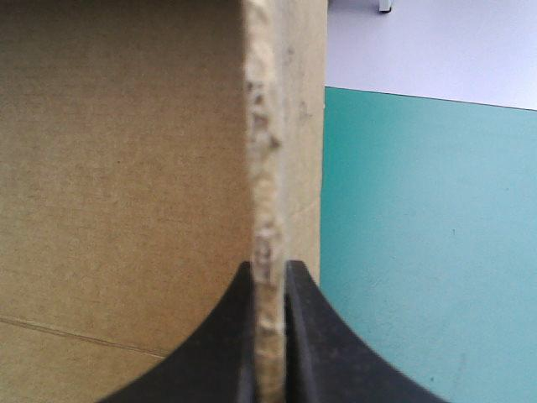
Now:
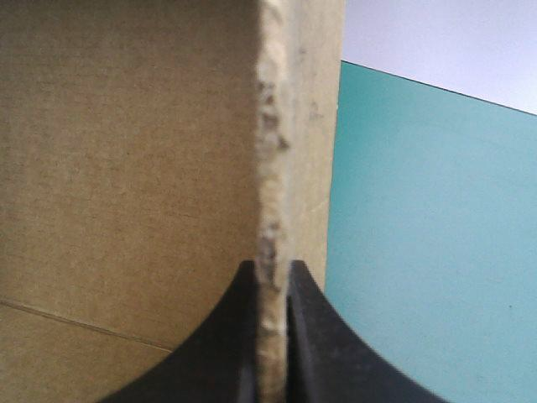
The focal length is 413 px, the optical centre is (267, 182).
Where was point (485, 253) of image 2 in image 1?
[425, 197]
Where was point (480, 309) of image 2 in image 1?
[424, 234]
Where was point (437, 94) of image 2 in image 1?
[382, 98]
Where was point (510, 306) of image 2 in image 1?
[445, 229]
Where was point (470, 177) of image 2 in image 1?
[410, 150]
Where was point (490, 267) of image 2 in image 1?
[429, 206]
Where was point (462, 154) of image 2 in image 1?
[404, 136]
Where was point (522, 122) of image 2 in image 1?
[444, 107]
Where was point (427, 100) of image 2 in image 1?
[376, 103]
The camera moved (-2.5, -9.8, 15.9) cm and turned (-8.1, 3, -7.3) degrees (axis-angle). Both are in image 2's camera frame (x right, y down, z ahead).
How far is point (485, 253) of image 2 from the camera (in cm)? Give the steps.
Same point in image 1: (425, 197)
Lens distortion: small
Corrected for the turn = (425, 197) rotated by (8.1, -3, 7.3) degrees = (401, 157)
Shift in y = 157 - 253 = -96 px
Pixels from centre = 157 - 182 = -25 px
Depth = (focal length * move down - pixels from centre * move ahead) / shift = (413 * (-9.8) - (-25) * 15.9) / (-96) = (-4047.4 - (-397.5)) / (-96) = -3649.9 / (-96) = 38.0 cm
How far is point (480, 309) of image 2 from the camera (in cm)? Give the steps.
Same point in image 1: (424, 234)
Lens distortion: small
Corrected for the turn = (424, 234) rotated by (8.1, -3, 7.3) degrees = (394, 193)
Shift in y = 193 - 309 = -116 px
Pixels from centre = 193 - 182 = 11 px
Depth = (focal length * move down - pixels from centre * move ahead) / shift = (413 * (-9.8) - 11 * 15.9) / (-116) = (-4047.4 - 174.9) / (-116) = -4222.3 / (-116) = 36.4 cm
